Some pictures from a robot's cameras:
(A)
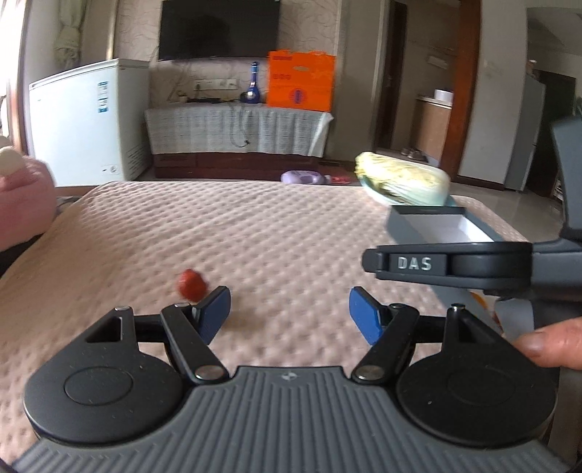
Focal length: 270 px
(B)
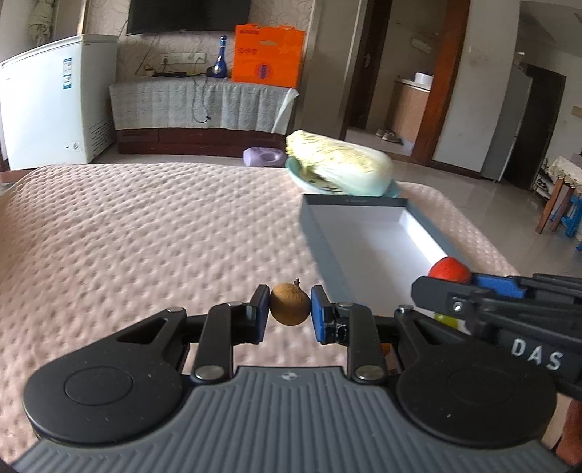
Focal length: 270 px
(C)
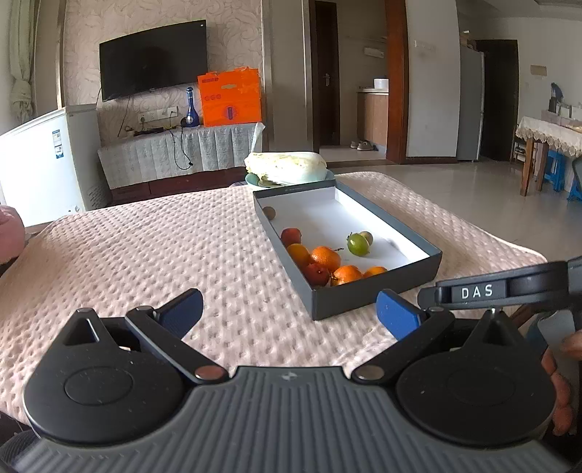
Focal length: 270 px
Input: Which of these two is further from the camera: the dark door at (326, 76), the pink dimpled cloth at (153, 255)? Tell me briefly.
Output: The dark door is further away.
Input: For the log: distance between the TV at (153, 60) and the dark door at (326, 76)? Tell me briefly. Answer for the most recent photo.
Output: Close to 7.6 ft.
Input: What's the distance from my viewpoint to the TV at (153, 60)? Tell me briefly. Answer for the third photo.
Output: Estimated at 5.4 ft.
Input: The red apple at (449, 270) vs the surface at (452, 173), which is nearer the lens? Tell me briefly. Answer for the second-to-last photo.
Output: the red apple at (449, 270)
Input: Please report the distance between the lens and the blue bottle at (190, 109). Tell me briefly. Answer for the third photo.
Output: I'd say 6.1 ft.
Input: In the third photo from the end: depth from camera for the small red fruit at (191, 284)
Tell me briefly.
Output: The camera is 0.8 ft from the small red fruit at (191, 284).
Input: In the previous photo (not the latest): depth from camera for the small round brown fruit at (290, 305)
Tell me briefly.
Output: Close to 0.5 ft.
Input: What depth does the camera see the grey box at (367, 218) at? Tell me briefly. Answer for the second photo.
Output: Roughly 1.3 ft.
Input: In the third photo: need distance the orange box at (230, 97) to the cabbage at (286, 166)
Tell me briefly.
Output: Around 4.4 ft, point to point.
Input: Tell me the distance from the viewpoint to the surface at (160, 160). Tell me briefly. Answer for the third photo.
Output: The depth is 5.7 ft.
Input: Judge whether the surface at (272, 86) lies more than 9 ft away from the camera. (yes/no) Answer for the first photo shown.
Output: No
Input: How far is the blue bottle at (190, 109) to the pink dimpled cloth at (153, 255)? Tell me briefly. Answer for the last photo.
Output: ~6.0 ft
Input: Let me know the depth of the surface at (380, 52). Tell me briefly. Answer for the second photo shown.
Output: Somewhere near 9.1 ft.
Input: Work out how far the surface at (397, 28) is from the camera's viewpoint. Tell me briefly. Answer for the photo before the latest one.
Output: Somewhere near 8.4 ft.
